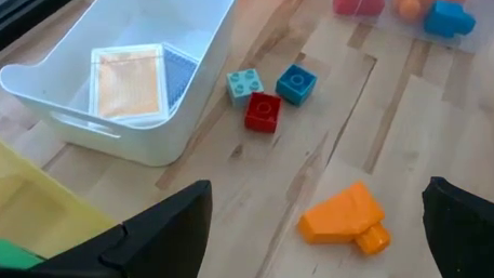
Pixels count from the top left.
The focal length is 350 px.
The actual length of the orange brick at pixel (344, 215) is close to 67 mm.
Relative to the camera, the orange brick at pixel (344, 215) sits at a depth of 291 mm.
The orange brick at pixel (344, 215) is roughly 37 mm across.
